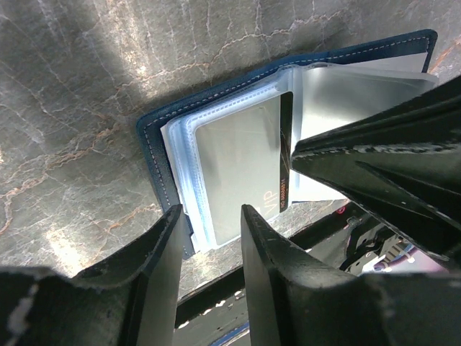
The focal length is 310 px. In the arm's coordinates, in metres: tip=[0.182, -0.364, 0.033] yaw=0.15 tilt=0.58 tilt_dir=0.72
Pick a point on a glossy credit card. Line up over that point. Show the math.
Glossy credit card: at (238, 169)
Going straight down, the gripper lands at: (196, 194)
Error right in the picture: about 0.025 m
Error up in the picture: about 0.008 m
Picture right, in the arm's axes = (cos(yaw), sin(yaw)) = (cos(0.15), sin(0.15)) = (0.989, 0.149)
Picture up, in the arm's axes = (-sin(yaw), cos(yaw)) = (-0.149, 0.989)
Move = error right * picture right + error up * picture up = 0.025 * (0.989, 0.149) + 0.008 * (-0.149, 0.989) = (0.024, 0.012) m
Target = tip + move = (0.182, -0.364) + (0.024, 0.012) = (0.206, -0.352) m
Length of the move = sqrt(0.024^2 + 0.012^2) = 0.027 m
Lined up to begin with (within 0.02 m)? 0.027 >= 0.02, so no
